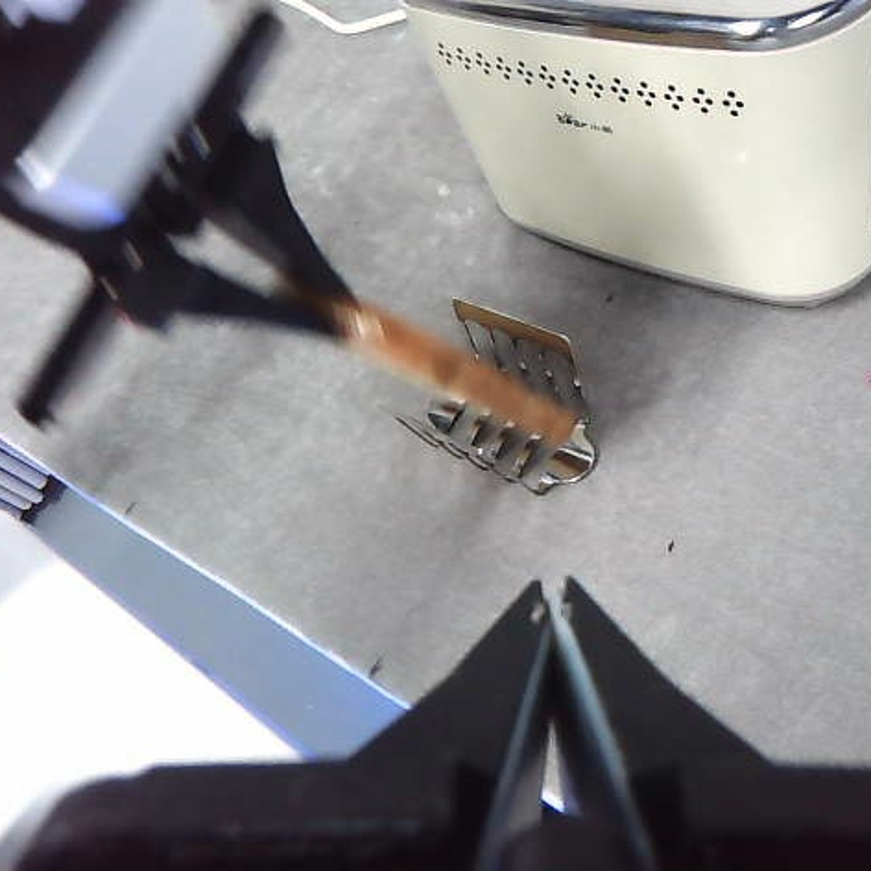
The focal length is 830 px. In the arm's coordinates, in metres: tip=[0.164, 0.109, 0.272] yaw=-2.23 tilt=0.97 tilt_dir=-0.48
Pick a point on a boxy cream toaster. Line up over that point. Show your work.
Boxy cream toaster: pixel (687, 157)
Going straight down, the gripper lands at: (714, 860)
Error right in the picture ≈ 0.026 m, ignoring height (the point only appears left of the landing spot because of the viewpoint)
Error up in the picture ≈ 0.272 m
Picture right, in the arm's axes = (cos(yaw), sin(yaw)) = (cos(-2.23), sin(-2.23)) = (-0.612, -0.790)
Picture up, in the arm's axes = (-sin(yaw), cos(yaw)) = (0.790, -0.612)
Move = error right × picture right + error up × picture up = 0.026 × (-0.612, -0.790) + 0.272 × (0.790, -0.612) = (0.199, -0.187) m
Target = tip + move = (0.164, 0.109) + (0.199, -0.187) = (0.363, -0.078) m
Length of the move = √(0.199² + (-0.187)²) = 0.273 m
Lined up before the move (within 0.02 m)? 0.273 ≥ 0.02, so no
